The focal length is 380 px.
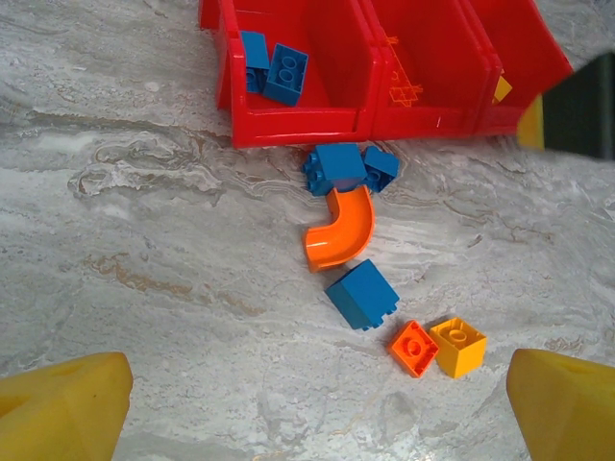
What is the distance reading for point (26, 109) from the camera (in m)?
0.269

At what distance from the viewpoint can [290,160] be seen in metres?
0.329

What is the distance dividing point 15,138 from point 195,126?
0.404ft

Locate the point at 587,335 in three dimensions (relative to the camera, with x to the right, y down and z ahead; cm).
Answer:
(27.6, 10.5, 37.3)

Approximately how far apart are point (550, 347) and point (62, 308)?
1.321 ft

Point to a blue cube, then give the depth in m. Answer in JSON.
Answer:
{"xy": [364, 293], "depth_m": 0.273}

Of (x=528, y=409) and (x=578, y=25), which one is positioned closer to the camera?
(x=528, y=409)

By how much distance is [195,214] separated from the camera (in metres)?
0.283

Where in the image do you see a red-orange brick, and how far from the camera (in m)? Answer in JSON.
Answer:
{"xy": [415, 346], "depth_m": 0.296}

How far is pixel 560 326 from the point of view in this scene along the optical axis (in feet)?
1.199

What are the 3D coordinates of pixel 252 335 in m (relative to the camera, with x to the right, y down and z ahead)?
(-0.042, 0.074, 0.266)

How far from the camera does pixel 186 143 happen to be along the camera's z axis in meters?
0.302

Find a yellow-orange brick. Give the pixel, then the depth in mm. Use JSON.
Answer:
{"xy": [458, 346], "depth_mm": 296}

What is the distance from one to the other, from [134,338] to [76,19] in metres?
0.266

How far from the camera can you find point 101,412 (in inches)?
3.23

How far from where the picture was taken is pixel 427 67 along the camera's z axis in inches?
15.69

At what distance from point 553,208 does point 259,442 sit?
394mm

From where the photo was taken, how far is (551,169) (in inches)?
17.70

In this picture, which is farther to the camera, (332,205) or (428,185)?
(428,185)

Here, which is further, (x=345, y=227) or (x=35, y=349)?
(x=345, y=227)
